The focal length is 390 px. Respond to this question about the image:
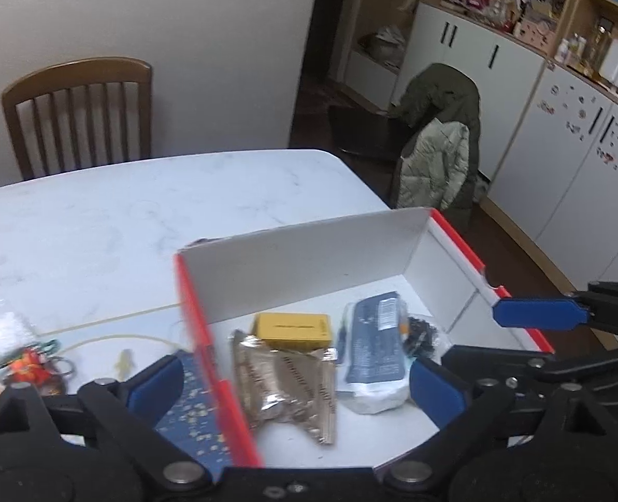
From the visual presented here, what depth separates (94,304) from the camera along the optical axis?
36.8 centimetres

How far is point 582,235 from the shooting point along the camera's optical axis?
1541mm

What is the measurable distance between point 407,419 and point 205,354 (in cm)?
20.8

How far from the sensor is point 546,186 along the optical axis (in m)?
1.685

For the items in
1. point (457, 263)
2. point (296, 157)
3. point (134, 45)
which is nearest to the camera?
point (457, 263)

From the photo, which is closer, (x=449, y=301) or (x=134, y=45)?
(x=449, y=301)

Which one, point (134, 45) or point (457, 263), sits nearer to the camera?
point (457, 263)

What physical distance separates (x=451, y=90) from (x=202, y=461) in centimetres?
145.8

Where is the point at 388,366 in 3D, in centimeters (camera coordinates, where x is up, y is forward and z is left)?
(-10.0, 32.0, -6.9)

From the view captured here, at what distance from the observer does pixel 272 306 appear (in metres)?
0.409

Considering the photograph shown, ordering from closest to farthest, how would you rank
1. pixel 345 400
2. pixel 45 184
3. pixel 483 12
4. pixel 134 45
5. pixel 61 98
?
pixel 345 400
pixel 45 184
pixel 61 98
pixel 134 45
pixel 483 12

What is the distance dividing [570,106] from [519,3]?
874mm

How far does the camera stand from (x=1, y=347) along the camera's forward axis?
0.921 ft

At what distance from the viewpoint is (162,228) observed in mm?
470

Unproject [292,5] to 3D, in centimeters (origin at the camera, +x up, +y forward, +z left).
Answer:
(82.3, 110.3, 5.0)

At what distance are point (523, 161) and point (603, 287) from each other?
1.943 meters

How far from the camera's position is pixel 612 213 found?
1.368 metres

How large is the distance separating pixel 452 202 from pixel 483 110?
0.949m

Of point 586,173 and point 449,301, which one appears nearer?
point 449,301

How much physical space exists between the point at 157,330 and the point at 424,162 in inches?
47.87

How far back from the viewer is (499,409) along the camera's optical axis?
0.079 meters

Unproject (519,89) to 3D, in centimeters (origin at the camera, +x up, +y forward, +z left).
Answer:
(85.8, 167.9, -110.2)

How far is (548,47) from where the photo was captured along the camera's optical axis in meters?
1.555
